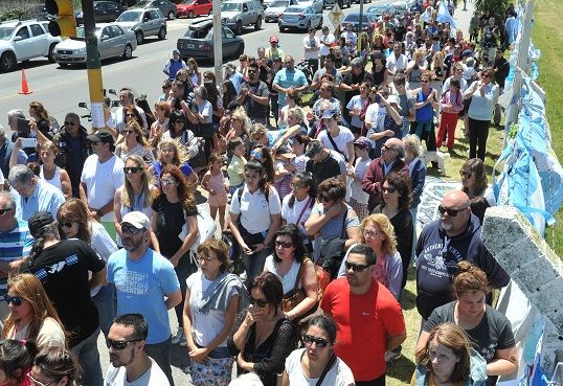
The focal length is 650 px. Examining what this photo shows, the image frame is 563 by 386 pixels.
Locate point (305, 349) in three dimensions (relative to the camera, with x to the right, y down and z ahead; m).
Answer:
(0.15, 0.98, 4.04)

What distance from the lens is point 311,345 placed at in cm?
388

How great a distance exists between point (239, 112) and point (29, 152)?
10.0 feet

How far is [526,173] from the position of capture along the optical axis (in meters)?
6.57

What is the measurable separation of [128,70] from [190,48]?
2.50 metres

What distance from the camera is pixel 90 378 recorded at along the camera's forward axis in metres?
5.26

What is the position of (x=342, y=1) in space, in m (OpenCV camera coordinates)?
(4.83, -15.19, 52.04)

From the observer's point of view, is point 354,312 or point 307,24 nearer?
point 354,312

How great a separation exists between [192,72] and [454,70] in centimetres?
549

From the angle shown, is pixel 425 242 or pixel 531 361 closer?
pixel 531 361

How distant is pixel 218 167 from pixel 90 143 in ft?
5.05

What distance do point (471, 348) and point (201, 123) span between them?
7972 mm

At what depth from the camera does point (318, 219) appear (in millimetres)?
6194

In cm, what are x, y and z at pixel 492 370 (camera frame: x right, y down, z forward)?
(139, 118, 433)

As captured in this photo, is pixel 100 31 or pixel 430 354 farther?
pixel 100 31

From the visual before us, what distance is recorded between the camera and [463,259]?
5207 millimetres

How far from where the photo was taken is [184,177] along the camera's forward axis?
646 centimetres

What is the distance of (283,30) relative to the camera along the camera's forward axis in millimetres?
38007

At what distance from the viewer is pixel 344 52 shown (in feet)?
57.7

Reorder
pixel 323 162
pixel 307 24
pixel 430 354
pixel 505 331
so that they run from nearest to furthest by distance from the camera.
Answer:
pixel 430 354
pixel 505 331
pixel 323 162
pixel 307 24

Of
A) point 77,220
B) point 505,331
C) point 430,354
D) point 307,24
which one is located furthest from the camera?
point 307,24

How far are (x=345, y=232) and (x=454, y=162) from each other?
7873 mm

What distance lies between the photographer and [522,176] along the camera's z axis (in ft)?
21.3
